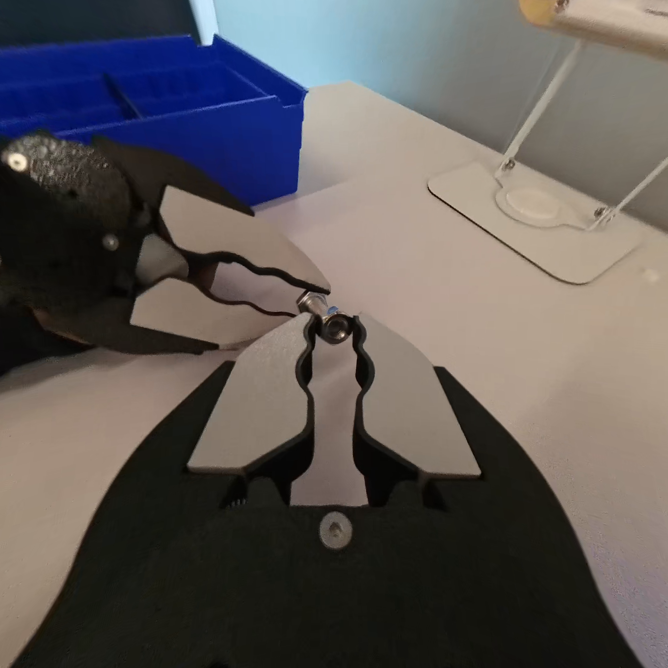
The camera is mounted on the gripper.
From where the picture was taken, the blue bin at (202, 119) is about 0.228 m away.
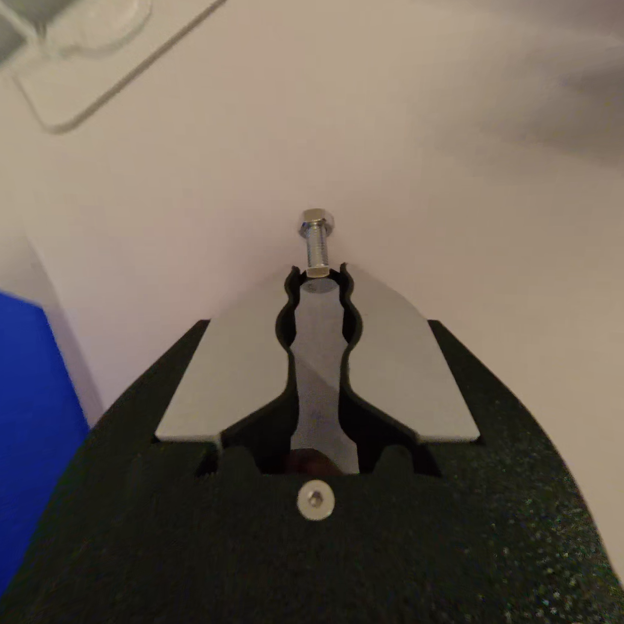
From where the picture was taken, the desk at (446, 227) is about 0.153 m away.
